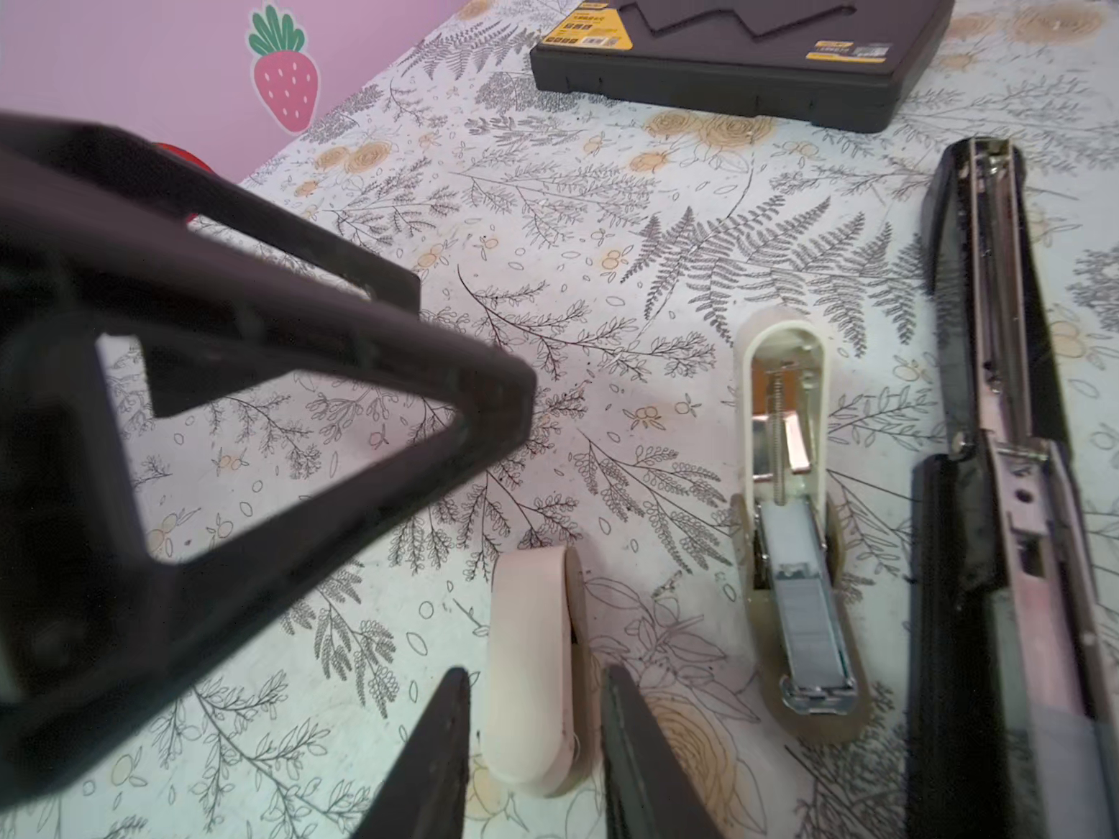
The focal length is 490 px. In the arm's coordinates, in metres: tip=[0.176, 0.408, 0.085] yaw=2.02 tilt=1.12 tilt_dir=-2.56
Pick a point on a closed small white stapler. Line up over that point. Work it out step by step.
Closed small white stapler: pixel (536, 673)
Where the gripper would land: (566, 718)
Offset right in the image ≈ -0.008 m
Offset up in the image ≈ 0.011 m
Image right, in the arm's axes = (cos(yaw), sin(yaw)) = (cos(2.02), sin(2.02)) = (-0.434, 0.901)
Image up, in the arm's axes = (-sin(yaw), cos(yaw)) = (-0.901, -0.434)
Move = offset right × image right + offset up × image up = -0.008 × (-0.434, 0.901) + 0.011 × (-0.901, -0.434) = (-0.006, -0.012) m
Target = tip + move = (0.176, 0.408) + (-0.006, -0.012) = (0.170, 0.396) m
Length of the move = √((-0.006)² + (-0.012)²) = 0.013 m
Already lined up (within 0.02 m)? 0.013 < 0.02, so yes
